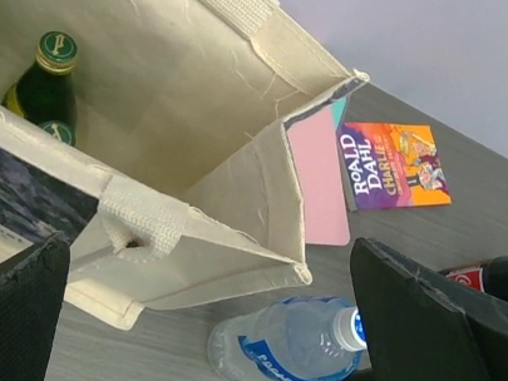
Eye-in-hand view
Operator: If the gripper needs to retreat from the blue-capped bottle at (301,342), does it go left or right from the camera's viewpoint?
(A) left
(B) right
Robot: (A)
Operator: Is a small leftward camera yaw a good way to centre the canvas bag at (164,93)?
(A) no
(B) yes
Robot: (B)
